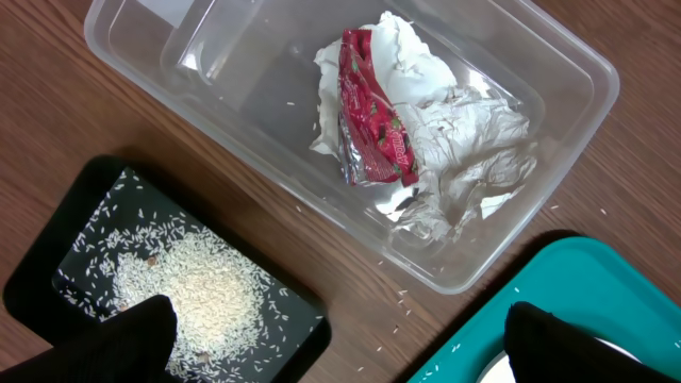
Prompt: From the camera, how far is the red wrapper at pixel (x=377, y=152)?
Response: 28.0 cm

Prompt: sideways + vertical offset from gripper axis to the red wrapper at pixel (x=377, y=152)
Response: right 2.9 cm and down 2.2 cm

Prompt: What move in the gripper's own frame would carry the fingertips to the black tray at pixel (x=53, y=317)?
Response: left 29.4 cm, down 19.7 cm and forward 18.6 cm

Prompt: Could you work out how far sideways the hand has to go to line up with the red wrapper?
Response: right 2.9 cm

